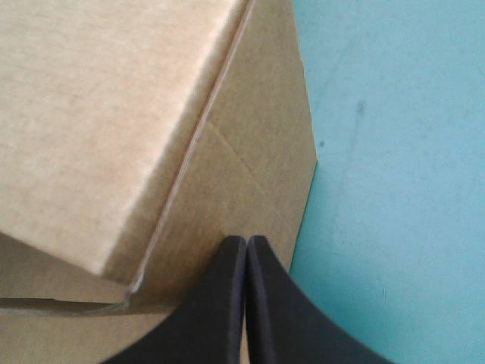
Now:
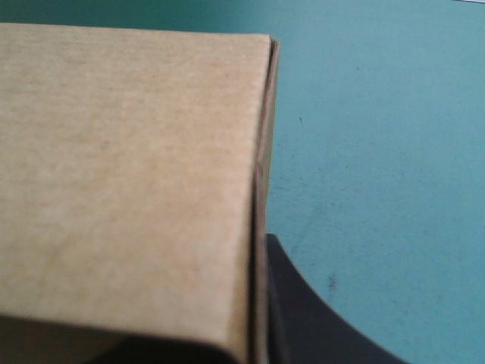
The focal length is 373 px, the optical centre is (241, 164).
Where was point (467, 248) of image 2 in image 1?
[477, 90]
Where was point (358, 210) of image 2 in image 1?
[371, 67]
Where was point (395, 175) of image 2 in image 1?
[412, 28]
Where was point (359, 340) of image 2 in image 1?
on the gripper
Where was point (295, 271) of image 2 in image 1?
on the gripper
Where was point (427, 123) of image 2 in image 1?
out of view
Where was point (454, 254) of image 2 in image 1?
[462, 97]
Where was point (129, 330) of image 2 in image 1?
moved
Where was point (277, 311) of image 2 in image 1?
on the gripper
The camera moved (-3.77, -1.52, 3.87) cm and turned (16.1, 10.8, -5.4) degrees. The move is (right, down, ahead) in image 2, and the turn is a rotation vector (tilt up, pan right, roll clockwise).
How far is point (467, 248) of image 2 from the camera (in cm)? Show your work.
Match in image 1: (477, 90)
Lens distortion: small
Corrected for the turn = (477, 90) rotated by (-16.1, -10.8, 5.4) degrees = (387, 215)
Parallax in x = 387 - 467 = -80 px
Pixels from centre = 387 - 241 = 146 px
Depth = (focal length * move right - pixels from centre * move ahead) / parallax = (373 * (-3.77) - 146 * 3.87) / (-80) = (-1406.21 - 565.02) / (-80) = -1971.23 / (-80) = 24.6 cm
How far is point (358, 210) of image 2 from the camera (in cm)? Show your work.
Match in image 1: (371, 67)
Lens distortion: small
Corrected for the turn = (371, 67) rotated by (-16.1, -10.8, 5.4) degrees = (297, 184)
Parallax in x = 297 - 358 = -61 px
Pixels from centre = 297 - 241 = 56 px
Depth = (focal length * move right - pixels from centre * move ahead) / parallax = (373 * (-3.77) - 56 * 3.87) / (-61) = (-1406.21 - 216.72) / (-61) = -1622.93 / (-61) = 26.6 cm
